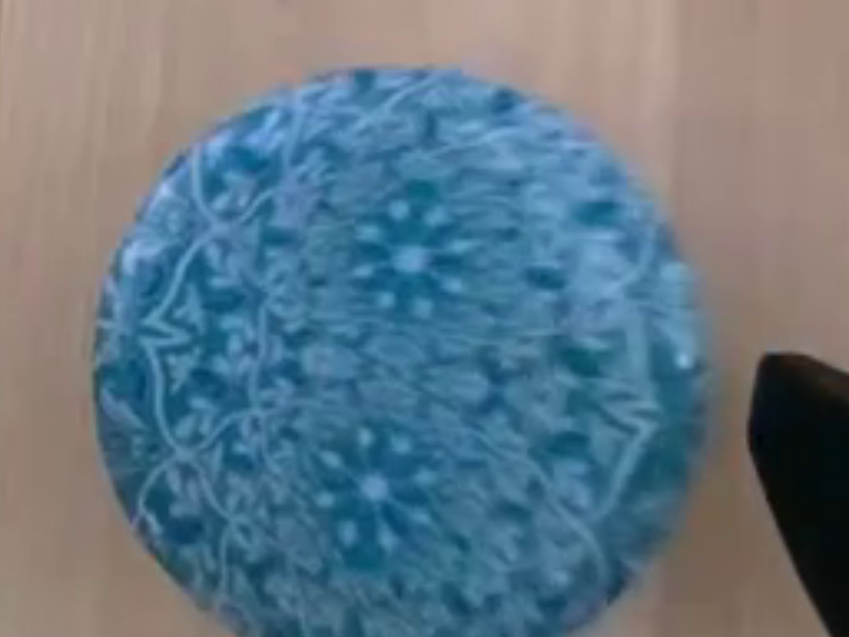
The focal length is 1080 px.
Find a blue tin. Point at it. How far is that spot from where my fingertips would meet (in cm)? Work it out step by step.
Where the fingertips would meet: pixel (389, 402), depth ~ 10.9 cm
Blue tin: pixel (396, 369), depth ~ 10.4 cm
Ahead = object depth - fingertip depth = 10.4 - 10.9 = -0.5 cm
Right of the fingertips ~ 0.0 cm
Down from the fingertips ~ -0.4 cm
Total distance = sqrt(ahead**2 + right**2 + down**2) = sqrt((-0.5)**2 + 0.0**2 + (-0.4)**2) = 0.6 cm
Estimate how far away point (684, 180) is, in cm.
14.2
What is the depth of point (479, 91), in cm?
10.7
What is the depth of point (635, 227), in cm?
10.4
